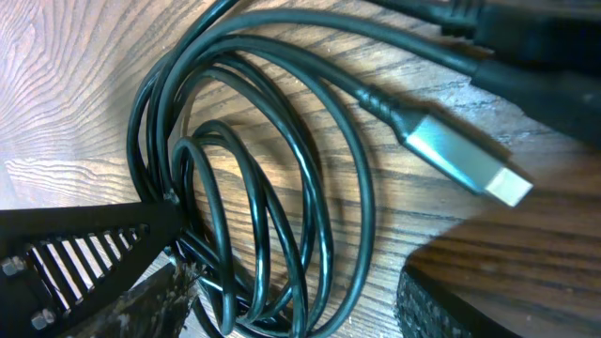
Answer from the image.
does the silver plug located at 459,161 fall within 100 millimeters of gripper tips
yes
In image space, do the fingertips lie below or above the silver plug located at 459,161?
below
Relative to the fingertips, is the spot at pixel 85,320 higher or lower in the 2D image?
lower
